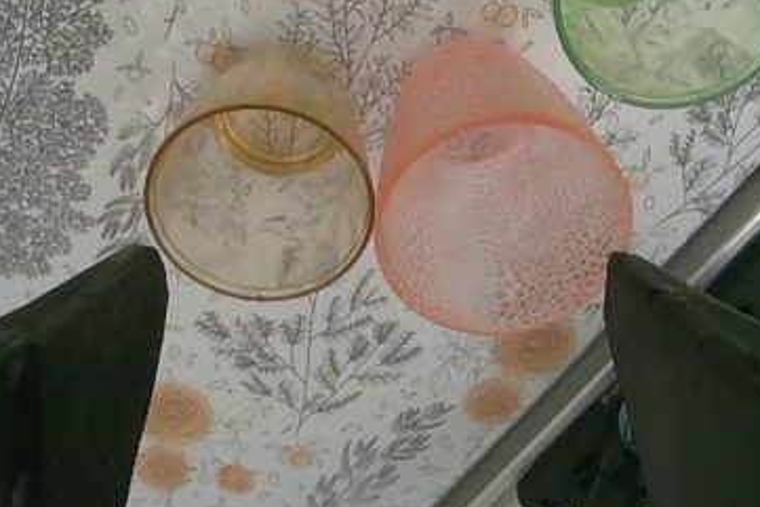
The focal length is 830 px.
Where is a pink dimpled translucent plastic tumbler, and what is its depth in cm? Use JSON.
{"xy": [502, 194], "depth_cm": 31.6}
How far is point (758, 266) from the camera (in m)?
0.360
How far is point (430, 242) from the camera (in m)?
0.268
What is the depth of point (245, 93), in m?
0.254
